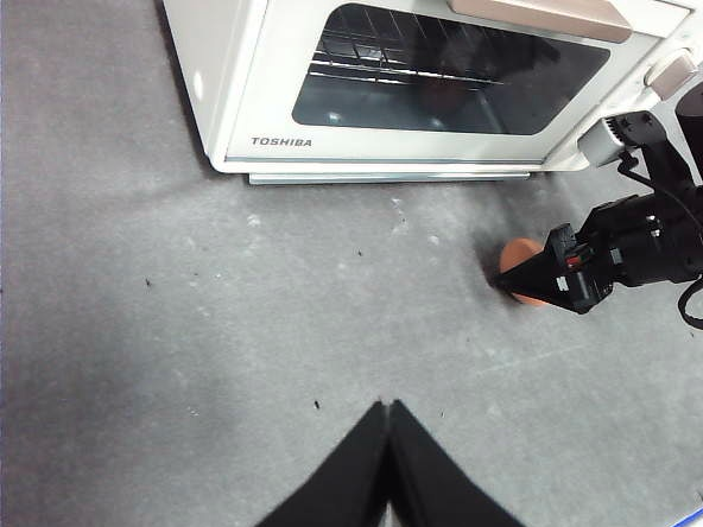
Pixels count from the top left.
Is the tan handle at (x=587, y=18) inside 21cm of the manipulator's finger tips? Reply YES or NO.
NO
